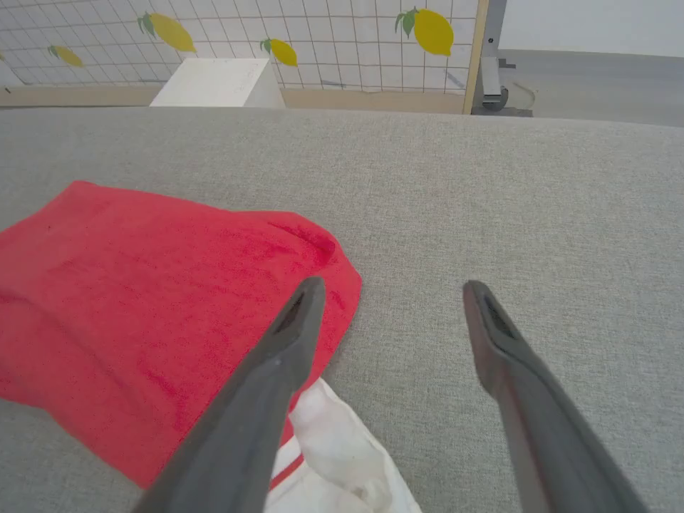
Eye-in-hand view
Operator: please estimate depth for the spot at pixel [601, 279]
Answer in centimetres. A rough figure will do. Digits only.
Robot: 21
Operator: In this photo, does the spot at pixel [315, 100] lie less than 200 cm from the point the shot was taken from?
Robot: Yes
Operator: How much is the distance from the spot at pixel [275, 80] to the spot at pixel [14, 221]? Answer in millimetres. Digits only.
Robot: 690
